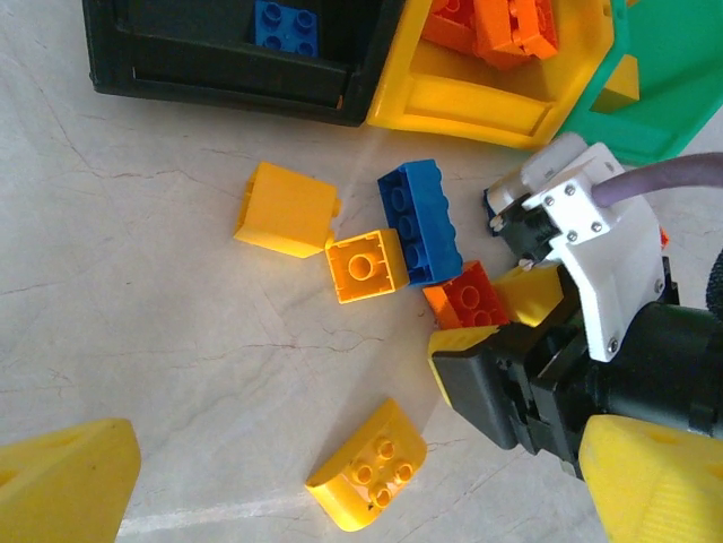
Input: Trading the positions of the large yellow brick at (286,209) and the blue brick at (420,222), which of them, the blue brick at (420,222) or the large yellow brick at (286,209), moves to the right?
A) the large yellow brick B) the blue brick
Output: A
Input: Splitting the picture with one vertical line so the blue brick at (420,222) and the large yellow brick at (286,209) land on different sides, which side gets the large yellow brick at (286,209): right or left?
A) left B) right
Output: A
